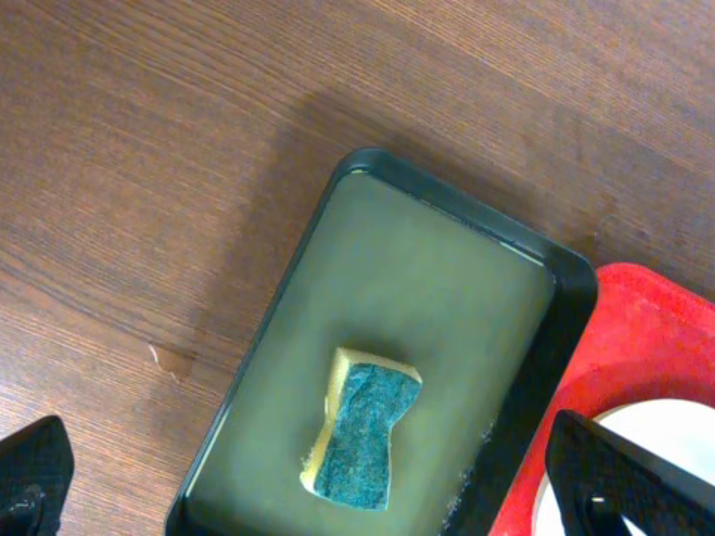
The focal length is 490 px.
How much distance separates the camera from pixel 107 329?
29.5 cm

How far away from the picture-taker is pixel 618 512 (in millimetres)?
80

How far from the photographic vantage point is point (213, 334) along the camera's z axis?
31.0cm

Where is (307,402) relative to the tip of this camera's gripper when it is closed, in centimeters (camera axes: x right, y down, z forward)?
(-2.4, 5.6, 22.6)

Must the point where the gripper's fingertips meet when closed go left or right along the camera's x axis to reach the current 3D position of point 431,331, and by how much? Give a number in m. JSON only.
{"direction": "right", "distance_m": 0.059}

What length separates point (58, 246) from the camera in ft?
0.945

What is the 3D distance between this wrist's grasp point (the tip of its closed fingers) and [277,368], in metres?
0.228

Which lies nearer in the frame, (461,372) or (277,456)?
(277,456)

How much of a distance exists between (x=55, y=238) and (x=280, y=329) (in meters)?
0.154

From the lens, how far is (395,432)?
333 millimetres

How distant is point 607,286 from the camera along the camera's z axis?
364mm

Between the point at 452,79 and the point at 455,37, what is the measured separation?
2.9 centimetres

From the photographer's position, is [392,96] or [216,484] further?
[392,96]

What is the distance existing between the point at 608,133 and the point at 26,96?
39.8 cm

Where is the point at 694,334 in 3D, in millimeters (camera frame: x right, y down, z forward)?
(250, 49, 382)

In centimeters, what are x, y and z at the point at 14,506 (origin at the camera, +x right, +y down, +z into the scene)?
(-5.6, 3.9, 7.3)

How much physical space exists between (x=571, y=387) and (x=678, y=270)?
0.122 metres

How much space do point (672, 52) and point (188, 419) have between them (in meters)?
0.435

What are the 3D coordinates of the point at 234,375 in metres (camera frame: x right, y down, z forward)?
(-0.082, 0.071, 0.314)

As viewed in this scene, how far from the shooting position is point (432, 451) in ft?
1.111

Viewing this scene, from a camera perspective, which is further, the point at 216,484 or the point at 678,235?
the point at 678,235

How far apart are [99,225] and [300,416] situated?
180mm

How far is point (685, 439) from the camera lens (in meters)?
0.379

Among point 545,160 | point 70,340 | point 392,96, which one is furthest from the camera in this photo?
point 545,160

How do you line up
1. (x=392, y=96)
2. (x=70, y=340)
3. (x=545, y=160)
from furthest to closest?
(x=545, y=160)
(x=392, y=96)
(x=70, y=340)

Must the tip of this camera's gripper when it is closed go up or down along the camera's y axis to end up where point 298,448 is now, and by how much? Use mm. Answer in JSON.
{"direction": "down", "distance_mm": 87}

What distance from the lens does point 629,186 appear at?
372mm
